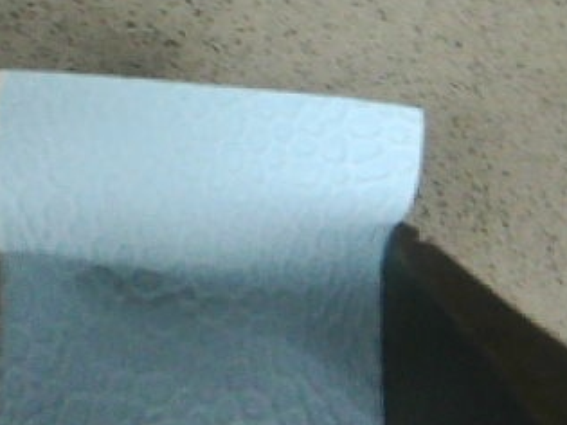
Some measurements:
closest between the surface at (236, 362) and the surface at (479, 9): The surface at (236, 362)
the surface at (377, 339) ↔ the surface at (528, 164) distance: 23.5 cm
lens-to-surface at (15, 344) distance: 11.5 cm
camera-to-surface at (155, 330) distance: 11.8 cm
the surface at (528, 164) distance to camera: 34.1 cm
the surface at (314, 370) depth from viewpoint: 12.0 cm
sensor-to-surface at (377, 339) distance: 12.2 cm
